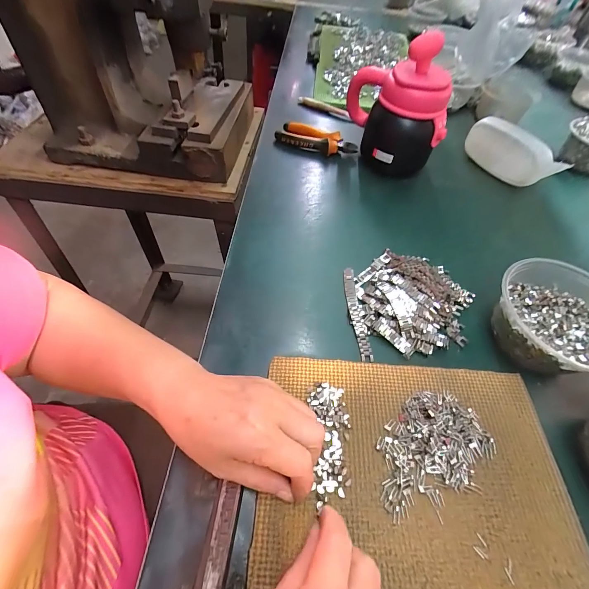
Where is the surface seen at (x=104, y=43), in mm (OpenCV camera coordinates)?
(-253, -334, 410)

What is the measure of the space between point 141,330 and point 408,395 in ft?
0.893

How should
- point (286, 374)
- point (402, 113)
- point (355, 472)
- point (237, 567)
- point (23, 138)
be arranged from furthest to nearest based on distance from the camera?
1. point (23, 138)
2. point (402, 113)
3. point (286, 374)
4. point (355, 472)
5. point (237, 567)

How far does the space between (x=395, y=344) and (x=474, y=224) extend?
274 millimetres

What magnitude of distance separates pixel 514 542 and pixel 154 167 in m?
0.612

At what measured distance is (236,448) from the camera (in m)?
0.210

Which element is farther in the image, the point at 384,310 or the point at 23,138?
the point at 23,138

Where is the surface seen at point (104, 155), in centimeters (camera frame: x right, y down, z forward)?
(-29.6, -21.7, 47.9)

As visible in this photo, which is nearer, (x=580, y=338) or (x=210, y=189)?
(x=580, y=338)

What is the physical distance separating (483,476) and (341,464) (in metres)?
0.125

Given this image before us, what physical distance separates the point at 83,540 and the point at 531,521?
1.267 ft

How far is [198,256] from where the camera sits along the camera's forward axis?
4.546 feet

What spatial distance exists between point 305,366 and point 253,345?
6.2 cm

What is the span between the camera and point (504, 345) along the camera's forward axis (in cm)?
34.4

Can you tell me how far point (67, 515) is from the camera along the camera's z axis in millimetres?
263

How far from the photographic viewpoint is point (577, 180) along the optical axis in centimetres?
56.1

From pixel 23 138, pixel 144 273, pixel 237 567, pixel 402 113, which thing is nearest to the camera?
pixel 237 567

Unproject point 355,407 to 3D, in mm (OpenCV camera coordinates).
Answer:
(59, 108, 295)

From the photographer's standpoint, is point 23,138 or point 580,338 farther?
point 23,138

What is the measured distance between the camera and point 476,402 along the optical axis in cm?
30.7

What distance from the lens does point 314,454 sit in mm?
233

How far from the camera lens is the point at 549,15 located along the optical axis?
83.0 centimetres

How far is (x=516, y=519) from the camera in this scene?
0.253 metres
